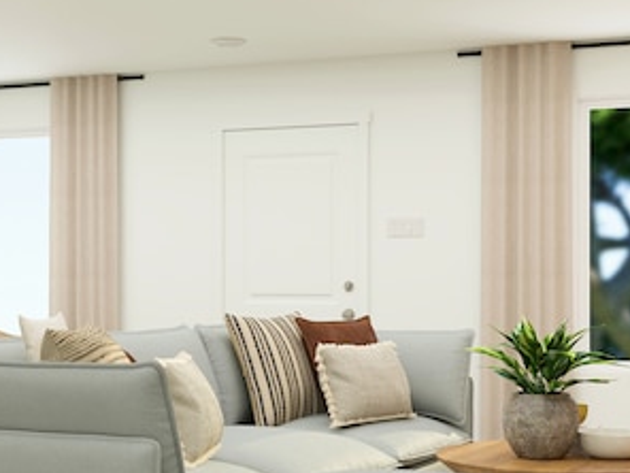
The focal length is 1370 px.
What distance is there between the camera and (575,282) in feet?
24.2

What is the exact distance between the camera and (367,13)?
6.57 meters

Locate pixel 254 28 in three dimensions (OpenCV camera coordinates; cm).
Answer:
(-30, -104, 693)

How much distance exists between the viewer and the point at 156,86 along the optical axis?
27.4 ft

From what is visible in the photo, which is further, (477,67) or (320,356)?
(477,67)

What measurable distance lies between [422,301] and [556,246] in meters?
0.84

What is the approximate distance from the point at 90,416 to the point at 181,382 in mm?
537

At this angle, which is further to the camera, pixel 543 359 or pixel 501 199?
pixel 501 199

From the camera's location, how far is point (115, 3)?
634cm

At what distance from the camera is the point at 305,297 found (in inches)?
313

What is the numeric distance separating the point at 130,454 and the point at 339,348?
2.13 meters

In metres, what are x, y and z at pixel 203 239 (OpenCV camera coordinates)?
(-0.67, 0.02, 8.21)

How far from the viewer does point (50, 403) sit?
3639 millimetres

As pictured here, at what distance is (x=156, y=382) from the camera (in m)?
3.49

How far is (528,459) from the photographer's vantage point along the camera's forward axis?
465 cm

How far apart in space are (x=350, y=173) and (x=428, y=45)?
2.94 ft

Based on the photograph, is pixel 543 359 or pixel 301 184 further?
pixel 301 184

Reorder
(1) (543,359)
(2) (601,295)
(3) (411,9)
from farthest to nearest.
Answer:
(2) (601,295) > (3) (411,9) > (1) (543,359)

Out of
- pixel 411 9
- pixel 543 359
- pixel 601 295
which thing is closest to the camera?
pixel 543 359

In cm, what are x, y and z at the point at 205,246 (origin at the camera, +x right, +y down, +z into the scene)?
(-65, 6, 820)

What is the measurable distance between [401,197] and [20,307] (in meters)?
2.70

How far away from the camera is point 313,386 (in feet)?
18.4

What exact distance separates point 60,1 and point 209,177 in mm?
2102
